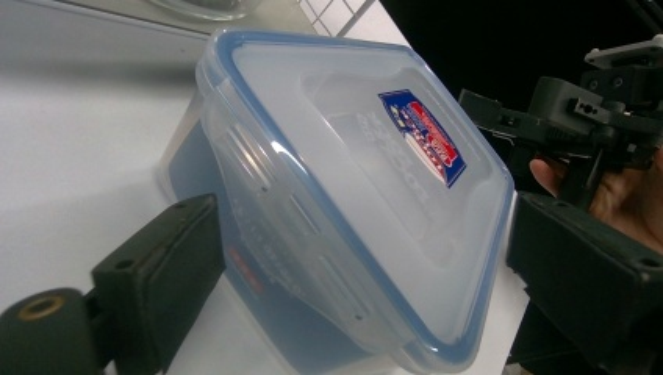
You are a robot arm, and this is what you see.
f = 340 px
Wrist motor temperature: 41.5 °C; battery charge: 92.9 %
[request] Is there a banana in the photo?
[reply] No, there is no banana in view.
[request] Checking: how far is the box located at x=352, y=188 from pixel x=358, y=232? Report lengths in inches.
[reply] 0.6 in.
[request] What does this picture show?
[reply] A clear plastic food box with a blue-edged lid sits tilted in view on a white surface, with black gripper jaws on either side and part of a hand at the right.
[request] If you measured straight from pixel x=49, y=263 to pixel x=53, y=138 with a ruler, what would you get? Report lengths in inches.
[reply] 1.8 in.
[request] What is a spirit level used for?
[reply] It is used to check whether a surface is perfectly horizontal or vertical.
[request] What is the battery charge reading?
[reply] 92.9 %
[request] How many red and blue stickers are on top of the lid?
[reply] There is one sticker on top of the lid.
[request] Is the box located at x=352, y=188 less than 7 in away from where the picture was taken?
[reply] Yep.
